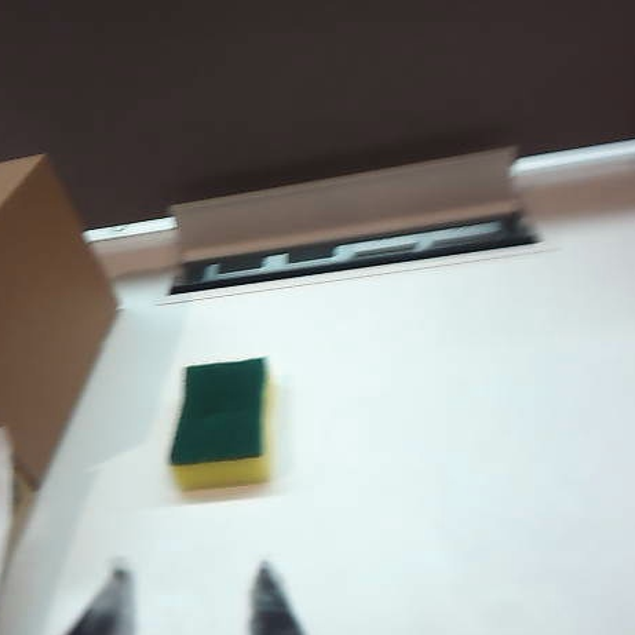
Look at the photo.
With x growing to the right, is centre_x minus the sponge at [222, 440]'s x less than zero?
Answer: No
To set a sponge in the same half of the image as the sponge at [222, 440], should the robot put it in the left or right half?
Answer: Left
